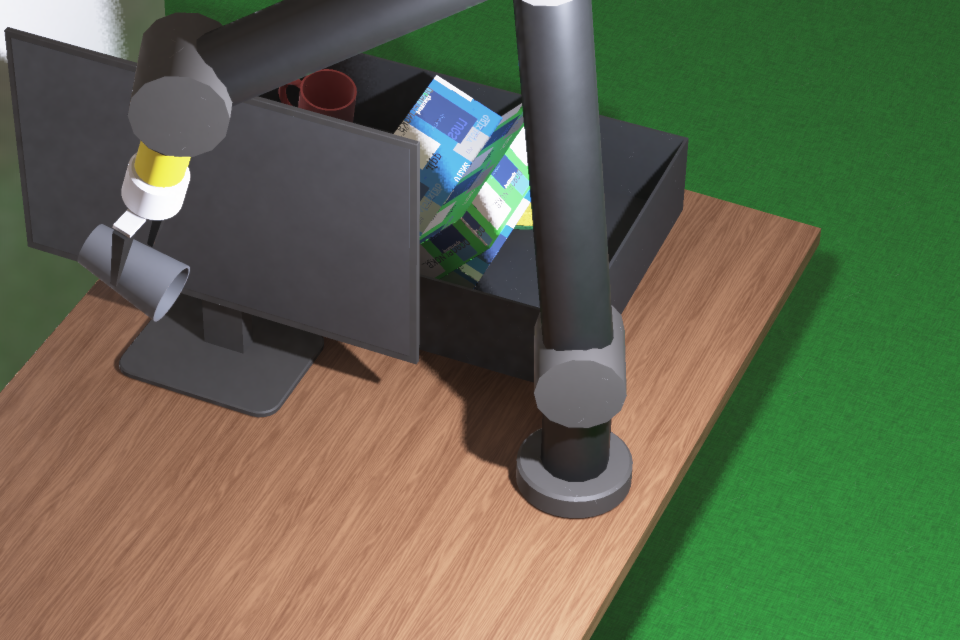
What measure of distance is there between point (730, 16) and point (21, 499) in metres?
2.43

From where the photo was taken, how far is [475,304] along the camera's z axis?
3566 millimetres

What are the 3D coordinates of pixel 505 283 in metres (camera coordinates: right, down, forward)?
(0.033, -0.047, 3.748)

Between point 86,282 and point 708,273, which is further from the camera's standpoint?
point 86,282

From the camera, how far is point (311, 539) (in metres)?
3.40

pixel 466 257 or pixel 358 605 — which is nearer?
pixel 358 605

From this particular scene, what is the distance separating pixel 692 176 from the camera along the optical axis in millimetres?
5125

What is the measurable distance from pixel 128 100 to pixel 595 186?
2.010ft

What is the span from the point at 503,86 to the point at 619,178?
1.47 m

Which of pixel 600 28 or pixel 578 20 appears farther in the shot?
pixel 600 28

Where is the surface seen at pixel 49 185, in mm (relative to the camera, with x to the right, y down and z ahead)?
(-529, -165, 3568)

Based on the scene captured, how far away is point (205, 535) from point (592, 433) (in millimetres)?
468

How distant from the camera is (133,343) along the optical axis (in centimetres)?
363.7

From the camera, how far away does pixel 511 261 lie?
3.78 meters

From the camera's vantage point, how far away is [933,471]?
4.56 m

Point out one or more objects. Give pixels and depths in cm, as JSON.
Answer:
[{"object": "monitor", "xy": [244, 227], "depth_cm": 347.4}]

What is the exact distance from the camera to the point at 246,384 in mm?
3582

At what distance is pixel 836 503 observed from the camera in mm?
4505
